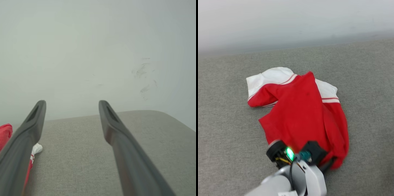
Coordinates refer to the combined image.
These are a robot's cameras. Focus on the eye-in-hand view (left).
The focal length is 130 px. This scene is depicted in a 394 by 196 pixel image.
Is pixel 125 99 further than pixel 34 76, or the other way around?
pixel 125 99

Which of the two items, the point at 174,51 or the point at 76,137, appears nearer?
the point at 76,137

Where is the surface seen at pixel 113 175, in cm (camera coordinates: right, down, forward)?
(2.9, 14.8, 26.1)

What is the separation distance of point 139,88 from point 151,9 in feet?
1.082

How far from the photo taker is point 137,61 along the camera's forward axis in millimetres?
635

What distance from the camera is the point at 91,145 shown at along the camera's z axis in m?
0.335

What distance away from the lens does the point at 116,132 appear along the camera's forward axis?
0.081 meters

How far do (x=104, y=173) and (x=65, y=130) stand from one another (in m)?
0.181

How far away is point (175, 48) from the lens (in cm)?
65.1

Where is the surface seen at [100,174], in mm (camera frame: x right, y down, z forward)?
(5, 148, 260)

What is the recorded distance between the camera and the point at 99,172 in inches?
10.36

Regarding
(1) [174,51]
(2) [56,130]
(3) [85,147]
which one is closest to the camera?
(3) [85,147]

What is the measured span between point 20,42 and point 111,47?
389 millimetres

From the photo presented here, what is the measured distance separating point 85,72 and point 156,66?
1.075 ft

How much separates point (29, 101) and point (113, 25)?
0.506 metres

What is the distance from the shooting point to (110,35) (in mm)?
576

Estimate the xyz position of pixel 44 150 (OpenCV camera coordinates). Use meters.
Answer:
(-0.132, 0.132, 0.312)

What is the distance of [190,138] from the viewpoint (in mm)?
376

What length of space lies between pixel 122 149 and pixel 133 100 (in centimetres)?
64.5

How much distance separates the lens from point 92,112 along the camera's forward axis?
67.4 centimetres

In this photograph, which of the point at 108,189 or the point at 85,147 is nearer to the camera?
the point at 108,189

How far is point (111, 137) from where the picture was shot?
0.275 feet

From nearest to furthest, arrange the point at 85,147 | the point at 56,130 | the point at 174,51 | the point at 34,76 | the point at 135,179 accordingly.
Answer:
the point at 135,179
the point at 85,147
the point at 56,130
the point at 34,76
the point at 174,51
